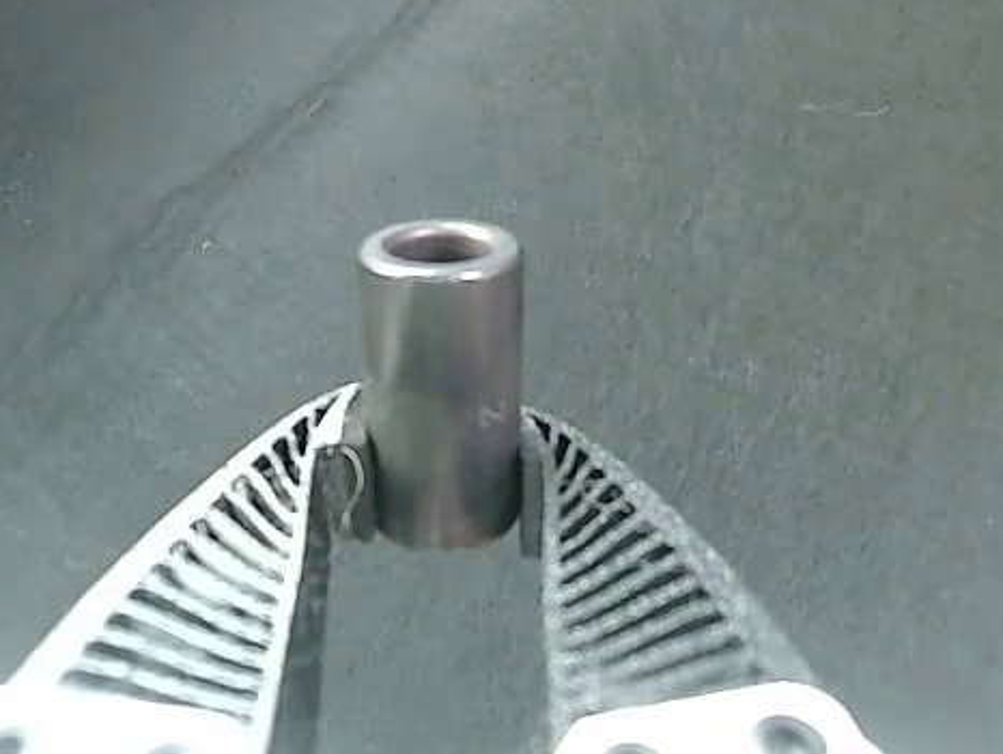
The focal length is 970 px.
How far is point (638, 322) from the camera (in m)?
0.278
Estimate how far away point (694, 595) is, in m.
0.096
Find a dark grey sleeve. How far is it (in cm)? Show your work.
Position in the image: (442, 337)
Edge pixels: (440, 220), (440, 548)
Span in pixels = 548 - 220 = 328 px
Physical span ≈ 4.1 cm
Depth = focal length · physical span / span in pixels = 970 · 4.1 / 328 = 12.1 cm
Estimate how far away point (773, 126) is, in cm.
31.6
